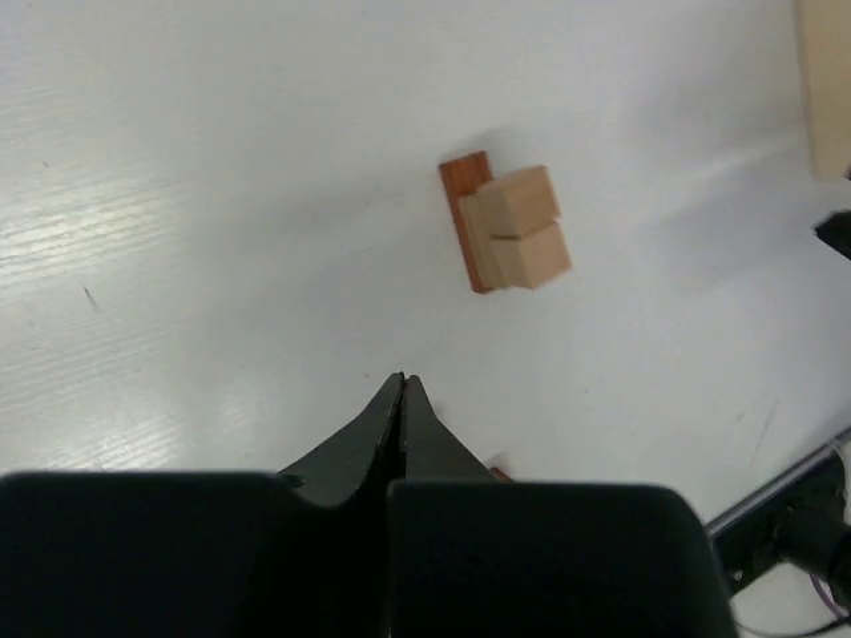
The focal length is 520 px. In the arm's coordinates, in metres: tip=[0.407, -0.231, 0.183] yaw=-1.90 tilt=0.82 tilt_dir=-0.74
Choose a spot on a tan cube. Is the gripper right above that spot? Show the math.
Tan cube: at (519, 200)
Going straight down, the gripper lands at: (299, 309)
Gap right in the image ≈ 0.105 m
Gap up in the image ≈ 0.063 m
Image right, in the arm's axes = (cos(yaw), sin(yaw)) = (cos(-1.90), sin(-1.90)) = (-0.323, -0.946)
Image up, in the arm's axes = (-sin(yaw), cos(yaw)) = (0.946, -0.323)
Move = gap right × image right + gap up × image up = 0.105 × (-0.323, -0.946) + 0.063 × (0.946, -0.323) = (0.026, -0.120) m
New position = tip + move = (0.407, -0.231) + (0.026, -0.120) = (0.433, -0.351) m
Length of the move = √(0.026² + (-0.120)²) = 0.123 m
Lined up (within 0.02 m)? 0.123 ≥ 0.02, so no
